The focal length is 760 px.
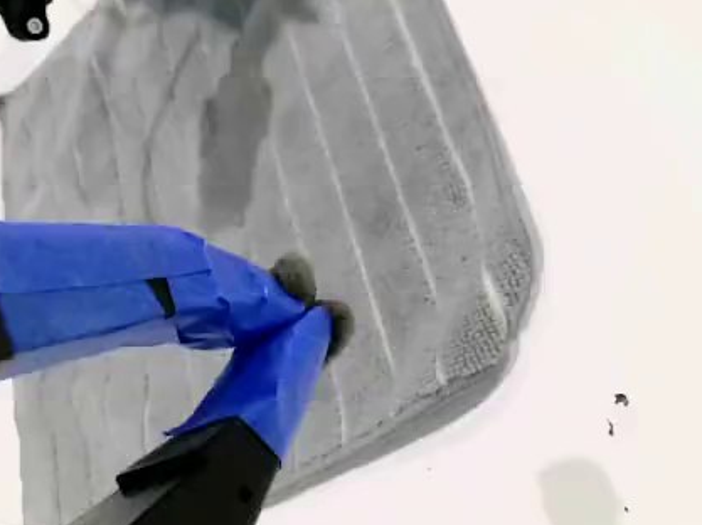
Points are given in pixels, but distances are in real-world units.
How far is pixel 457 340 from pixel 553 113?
75 millimetres

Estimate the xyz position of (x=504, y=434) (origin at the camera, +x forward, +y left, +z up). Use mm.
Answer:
(226, -45, -51)

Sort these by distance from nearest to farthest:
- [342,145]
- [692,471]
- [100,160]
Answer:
[692,471] → [342,145] → [100,160]

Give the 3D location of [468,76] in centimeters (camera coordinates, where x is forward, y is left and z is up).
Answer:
(24.4, -3.8, 6.0)

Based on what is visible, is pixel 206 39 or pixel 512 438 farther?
pixel 206 39

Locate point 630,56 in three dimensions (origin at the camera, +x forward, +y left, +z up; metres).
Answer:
(0.216, -0.080, 0.059)

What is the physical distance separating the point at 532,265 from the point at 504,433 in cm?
5.1

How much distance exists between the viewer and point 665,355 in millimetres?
200

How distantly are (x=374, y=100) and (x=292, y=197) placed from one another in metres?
0.049

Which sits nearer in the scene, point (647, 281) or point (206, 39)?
point (647, 281)

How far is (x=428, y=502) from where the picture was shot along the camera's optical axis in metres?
0.238

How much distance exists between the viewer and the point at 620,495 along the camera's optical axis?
0.203 meters

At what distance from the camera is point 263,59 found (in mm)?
301

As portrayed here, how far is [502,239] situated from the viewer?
0.746 ft

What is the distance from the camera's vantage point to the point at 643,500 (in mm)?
199

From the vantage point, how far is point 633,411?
0.668ft

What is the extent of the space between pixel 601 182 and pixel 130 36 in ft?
0.835

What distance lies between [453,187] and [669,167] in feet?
0.211

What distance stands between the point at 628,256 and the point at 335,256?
100mm

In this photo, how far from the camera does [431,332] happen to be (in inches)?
9.34

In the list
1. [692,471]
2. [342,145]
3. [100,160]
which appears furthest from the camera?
[100,160]

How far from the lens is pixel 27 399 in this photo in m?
0.407
